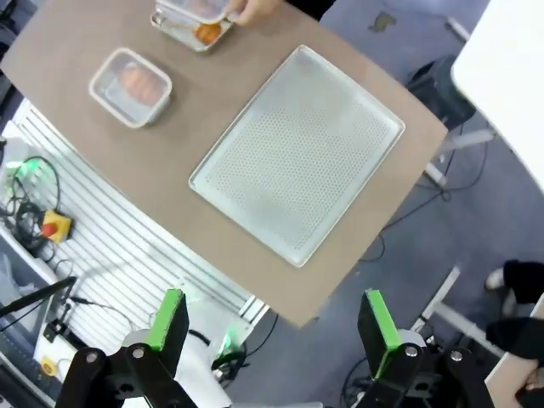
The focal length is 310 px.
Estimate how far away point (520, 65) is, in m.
0.66
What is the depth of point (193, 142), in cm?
64.4
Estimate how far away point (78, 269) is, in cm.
79.0
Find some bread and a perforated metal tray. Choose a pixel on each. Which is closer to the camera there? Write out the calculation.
Bread: at (138, 81), depth: about 58.7 cm
Perforated metal tray: at (287, 167), depth: about 65.1 cm
Depths: 58.7 < 65.1
Answer: bread
